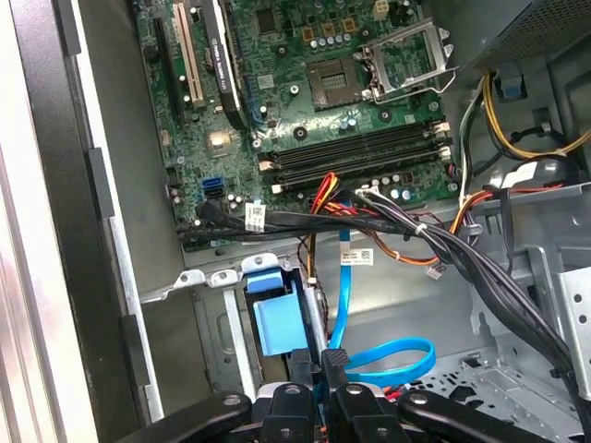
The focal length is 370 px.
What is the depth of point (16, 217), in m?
0.333
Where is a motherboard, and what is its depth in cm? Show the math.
Location: (278, 94)
Edge pixels: (157, 127), (451, 72)
Apparent span = sqrt((451 - 157)**2 + (127 - 72)**2) = 299 px
True span ~ 24.9 cm
Distance from the camera = focal length * true span / apparent span = 370 * 24.9 / 299 = 30.8 cm
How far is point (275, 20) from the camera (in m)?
0.320
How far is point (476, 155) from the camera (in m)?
0.324
